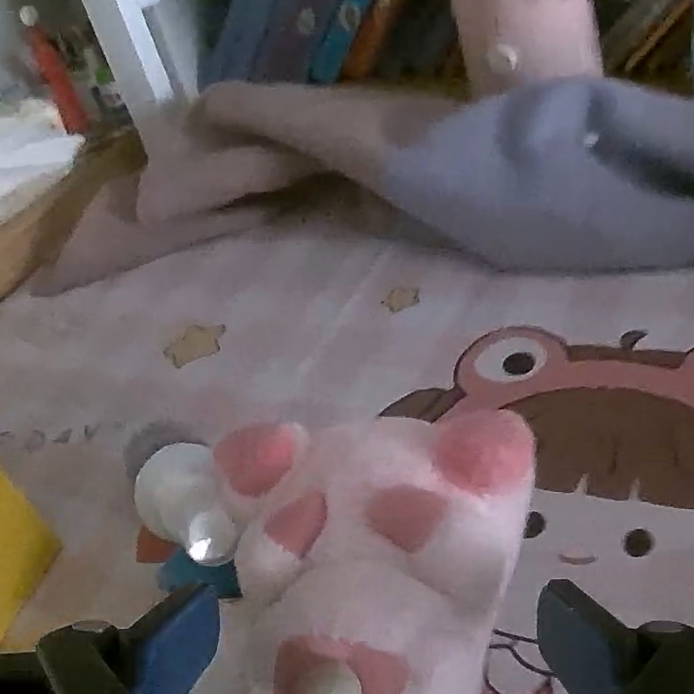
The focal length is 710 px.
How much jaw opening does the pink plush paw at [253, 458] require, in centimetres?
2.4 cm
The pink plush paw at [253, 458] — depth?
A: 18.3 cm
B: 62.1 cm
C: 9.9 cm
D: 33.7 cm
A
